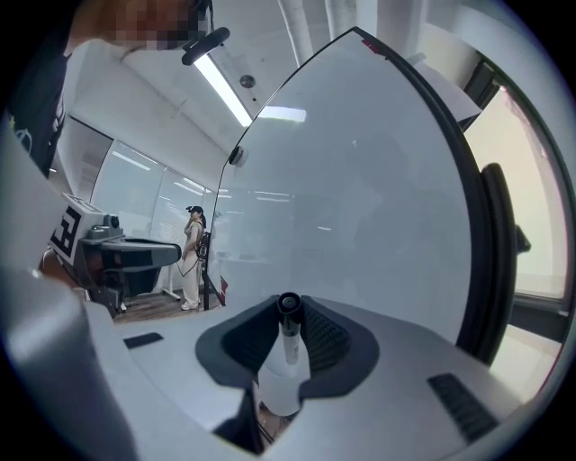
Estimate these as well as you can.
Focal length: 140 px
What's the depth to the whiteboard near column 360, row 198? Tell me briefly.
Answer:
Depth: 14.3 cm.
farther from camera: the point at column 364, row 249 or the point at column 208, row 256? Answer in a sentence.
Answer:
It would be the point at column 208, row 256.
Guess how far the point at column 206, row 182 is from the lens. Tell me briefly.
Answer:
Looks like 291.4 cm.
What is the distance between the camera and the point at column 203, row 144? Answer in a sentence.
Answer:
I'd say 254.2 cm.
Figure out the depth difference between the point at column 202, row 175 and the closer point at column 318, row 250
Tell me briefly.
Answer:
Just about 256.8 cm.
What's the range from the camera to the point at column 367, row 116? Tell me briefly.
Answer:
Somewhere near 13.7 cm.
